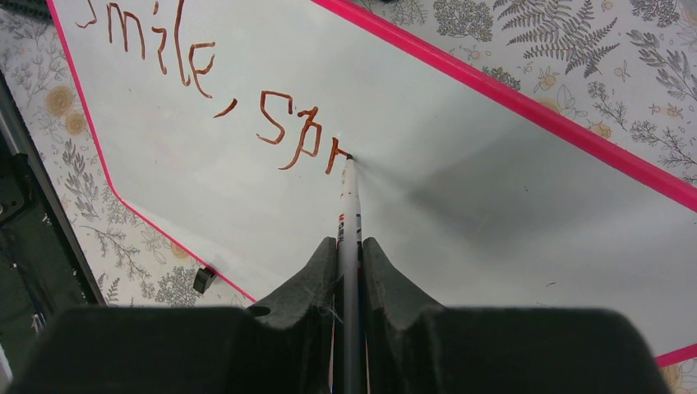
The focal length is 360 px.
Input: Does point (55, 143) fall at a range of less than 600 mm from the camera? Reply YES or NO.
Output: YES
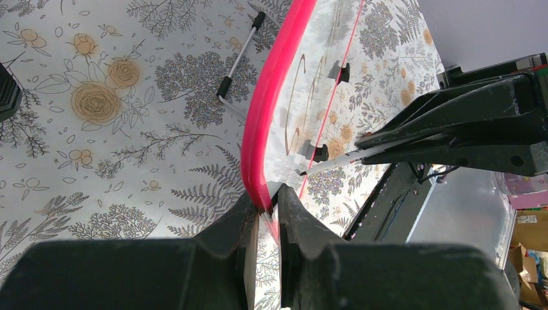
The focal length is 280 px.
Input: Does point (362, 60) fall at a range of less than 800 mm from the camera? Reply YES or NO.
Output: YES
